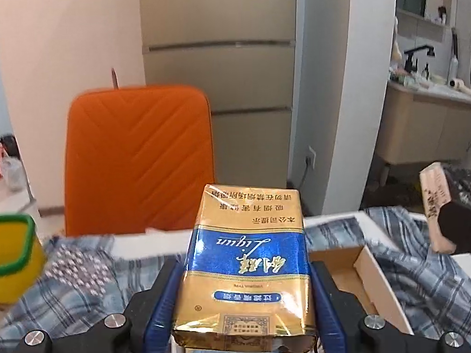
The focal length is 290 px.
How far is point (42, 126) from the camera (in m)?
1.286
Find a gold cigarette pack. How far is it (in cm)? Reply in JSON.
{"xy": [243, 296], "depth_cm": 10.5}
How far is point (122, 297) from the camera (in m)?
0.319
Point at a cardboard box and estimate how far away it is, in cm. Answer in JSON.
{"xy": [354, 271], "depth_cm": 35.9}
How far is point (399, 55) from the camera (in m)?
1.026
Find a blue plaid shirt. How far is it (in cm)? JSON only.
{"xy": [83, 283], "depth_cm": 31.2}
